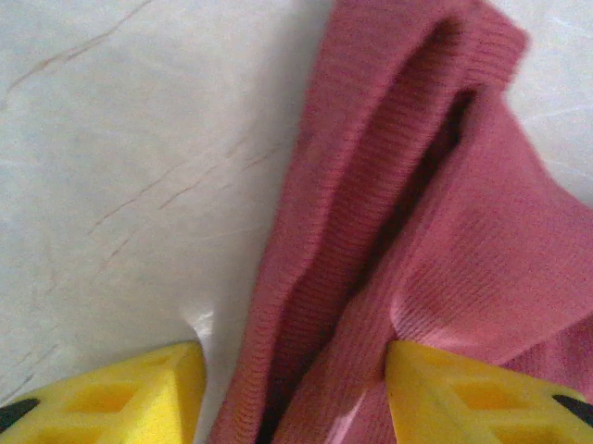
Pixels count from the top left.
Operator: What is the projected distance from the fingertips to the ribbed red cloth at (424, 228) along the approach direction?
Robot: 0.006 m.
Operator: The ribbed red cloth — how much sideways and how much up or down to line up?
Robot: Right: 0.030 m / up: 0.035 m.
